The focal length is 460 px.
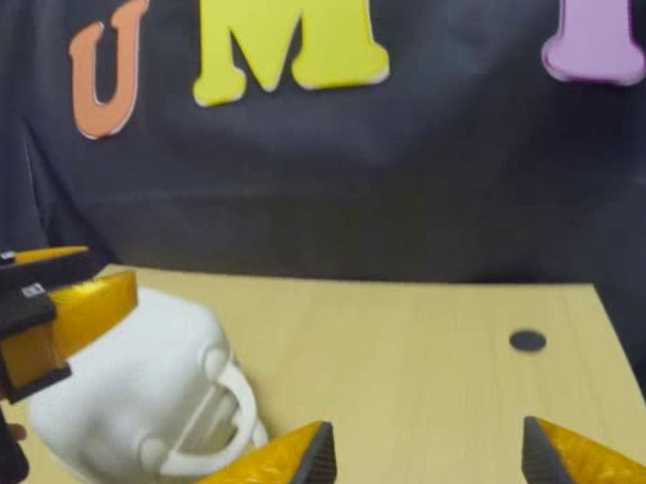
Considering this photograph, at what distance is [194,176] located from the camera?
0.816 m

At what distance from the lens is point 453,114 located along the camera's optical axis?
0.622 meters

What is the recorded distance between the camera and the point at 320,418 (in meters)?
0.515

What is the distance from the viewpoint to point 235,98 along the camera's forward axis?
72.9 cm

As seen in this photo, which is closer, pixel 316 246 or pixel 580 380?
pixel 580 380

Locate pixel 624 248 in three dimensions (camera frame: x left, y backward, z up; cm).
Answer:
(-50.7, -65.2, -0.1)

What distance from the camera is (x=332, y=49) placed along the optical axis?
2.106 feet

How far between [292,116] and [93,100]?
47.7 cm

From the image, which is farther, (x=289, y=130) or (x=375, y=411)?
(x=289, y=130)

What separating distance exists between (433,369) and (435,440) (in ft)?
0.437

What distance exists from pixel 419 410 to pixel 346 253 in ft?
1.199

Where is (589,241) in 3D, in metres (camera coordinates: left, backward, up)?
(-0.438, -0.662, 0.010)

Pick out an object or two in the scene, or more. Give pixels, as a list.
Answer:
- suitcase [143, 405]

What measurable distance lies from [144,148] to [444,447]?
0.780 meters

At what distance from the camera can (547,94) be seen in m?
0.572

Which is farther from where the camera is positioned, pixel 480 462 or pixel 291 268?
pixel 291 268

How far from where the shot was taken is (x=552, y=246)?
26.96 inches

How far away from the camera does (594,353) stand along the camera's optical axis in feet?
1.793
